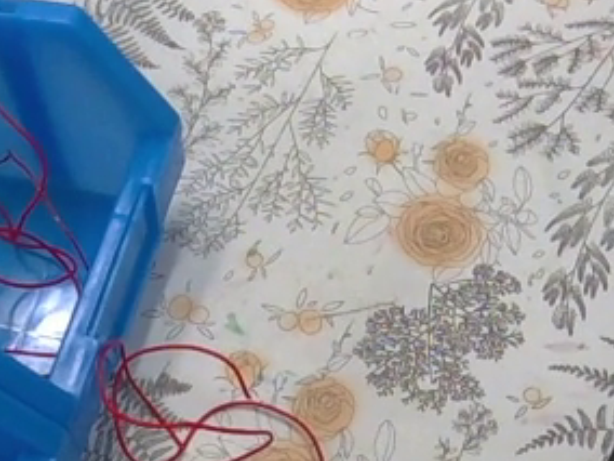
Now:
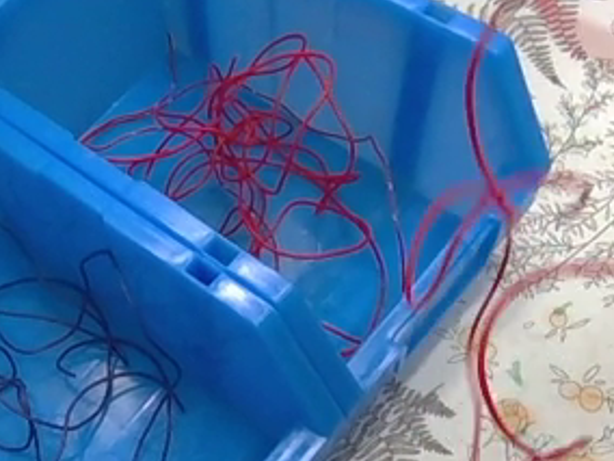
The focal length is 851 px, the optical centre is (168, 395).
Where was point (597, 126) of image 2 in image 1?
[225, 73]
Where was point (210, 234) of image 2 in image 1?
out of view
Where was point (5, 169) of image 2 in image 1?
out of view
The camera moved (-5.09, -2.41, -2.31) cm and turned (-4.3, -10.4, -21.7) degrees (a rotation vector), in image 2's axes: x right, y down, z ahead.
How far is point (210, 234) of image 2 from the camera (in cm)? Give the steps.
In image 1: out of view, so can't triangulate
Depth by eye ≈ 32.2 cm
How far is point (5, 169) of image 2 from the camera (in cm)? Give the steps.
In image 1: out of view, so can't triangulate
Depth by eye ≈ 36.6 cm
